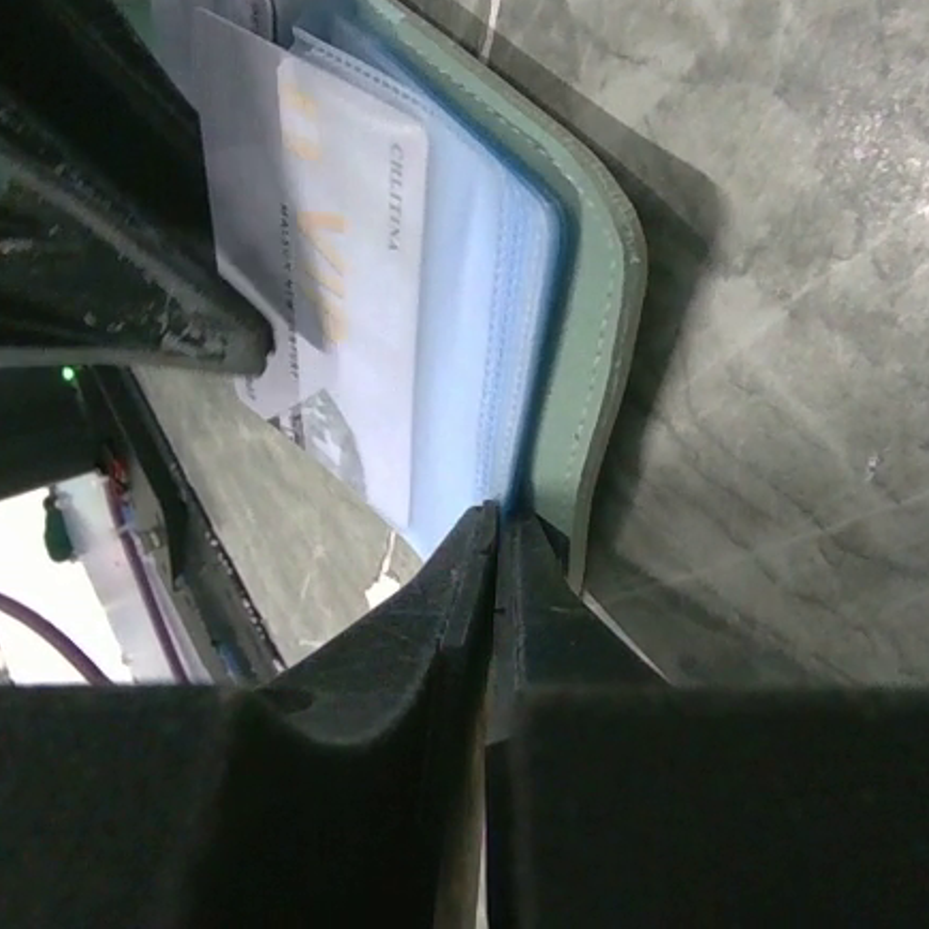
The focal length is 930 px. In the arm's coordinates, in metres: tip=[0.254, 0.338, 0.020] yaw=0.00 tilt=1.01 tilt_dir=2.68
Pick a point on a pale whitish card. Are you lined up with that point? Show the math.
Pale whitish card: pixel (315, 150)
Where the gripper would land if lowered straight down: (541, 512)
Gap right in the image ≈ -0.040 m
Gap up in the image ≈ 0.055 m
Image right, in the arm's axes = (cos(yaw), sin(yaw)) = (cos(0.00), sin(0.00)) = (1.000, 0.000)
Image up, in the arm's axes = (-sin(yaw), cos(yaw)) = (0.000, 1.000)
Move = gap right · image right + gap up · image up = -0.040 · (1.000, 0.000) + 0.055 · (0.000, 1.000) = (-0.040, 0.055) m
Goal = tip + move = (0.254, 0.338) + (-0.040, 0.055) = (0.214, 0.393) m
Length of the move = √((-0.040)² + 0.055²) = 0.068 m
Lined up (within 0.02 m)? 0.068 ≥ 0.02, so no
